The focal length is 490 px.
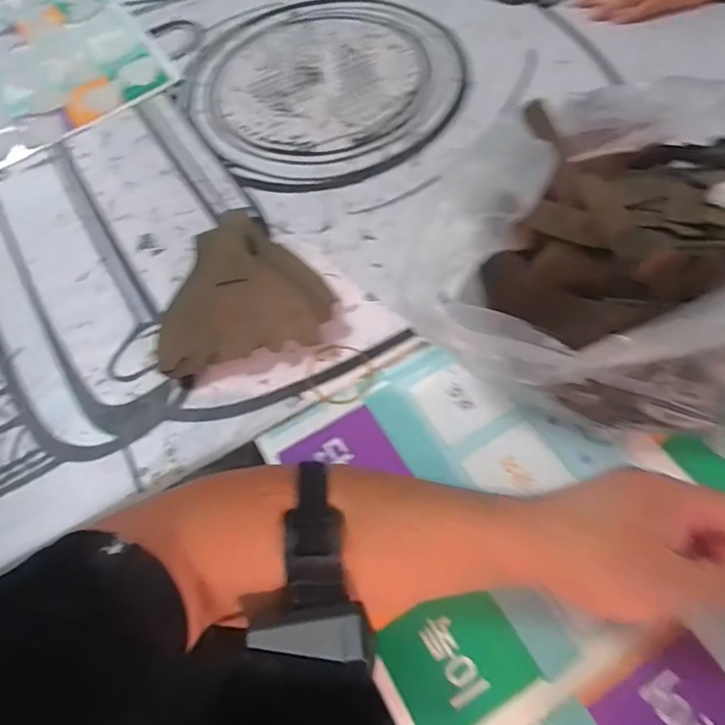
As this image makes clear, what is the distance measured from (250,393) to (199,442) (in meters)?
0.06

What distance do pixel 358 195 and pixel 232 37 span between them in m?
0.37

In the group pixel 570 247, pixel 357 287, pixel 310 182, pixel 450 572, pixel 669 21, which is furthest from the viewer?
pixel 669 21

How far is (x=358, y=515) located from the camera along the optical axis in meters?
0.32

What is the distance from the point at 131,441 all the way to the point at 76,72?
602 mm

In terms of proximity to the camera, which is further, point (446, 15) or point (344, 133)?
point (446, 15)

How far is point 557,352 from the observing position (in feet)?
1.14

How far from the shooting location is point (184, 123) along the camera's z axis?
0.59 metres

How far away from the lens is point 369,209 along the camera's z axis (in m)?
0.52

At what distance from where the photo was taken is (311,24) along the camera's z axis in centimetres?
67.2

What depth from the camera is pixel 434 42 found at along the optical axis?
25.22 inches

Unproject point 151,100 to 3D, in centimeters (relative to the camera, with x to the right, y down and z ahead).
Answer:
(-28.5, -35.2, 61.1)

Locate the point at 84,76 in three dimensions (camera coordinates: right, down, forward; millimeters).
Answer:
(-414, -425, 663)

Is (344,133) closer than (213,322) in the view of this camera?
No

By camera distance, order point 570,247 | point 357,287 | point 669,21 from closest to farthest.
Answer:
1. point 570,247
2. point 357,287
3. point 669,21

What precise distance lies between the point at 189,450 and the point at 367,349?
0.581ft

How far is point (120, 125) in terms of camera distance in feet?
1.93

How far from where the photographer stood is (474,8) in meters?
0.68

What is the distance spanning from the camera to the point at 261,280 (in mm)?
454

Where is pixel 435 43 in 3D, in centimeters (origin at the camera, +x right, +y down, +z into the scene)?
(9.5, -42.5, 63.9)

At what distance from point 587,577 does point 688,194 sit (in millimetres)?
350

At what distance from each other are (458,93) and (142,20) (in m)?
0.49

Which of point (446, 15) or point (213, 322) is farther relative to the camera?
point (446, 15)
